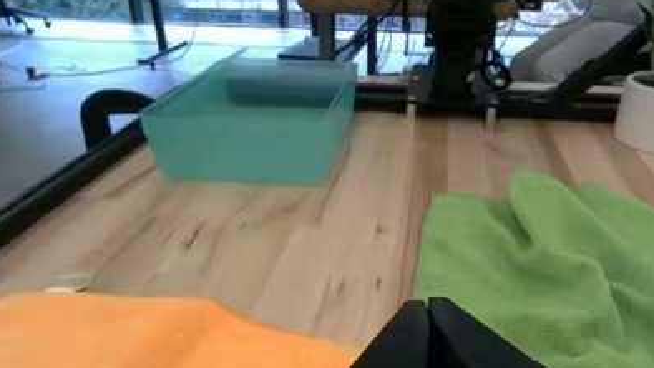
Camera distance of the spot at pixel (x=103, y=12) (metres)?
4.85 m.
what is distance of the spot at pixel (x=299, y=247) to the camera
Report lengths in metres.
0.42 m.
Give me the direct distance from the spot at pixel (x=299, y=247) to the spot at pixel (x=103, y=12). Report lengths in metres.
5.03 m.
